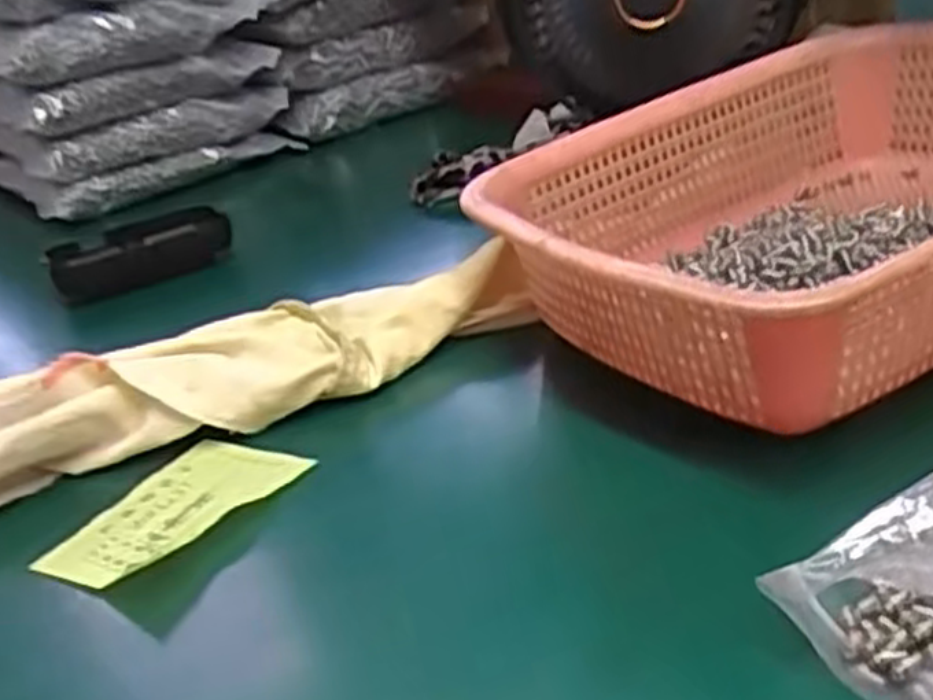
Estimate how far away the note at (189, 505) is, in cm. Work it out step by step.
Edges: (30, 568), (315, 460)
Real size ≈ 12.0 cm
Apparent size = sqrt((315 - 30)^2 + (568 - 460)^2) = 305 px
Focal length ≈ 1040 px
Depth = focal length * real size / apparent size = 1040 * 12.0 / 305 = 40.9 cm
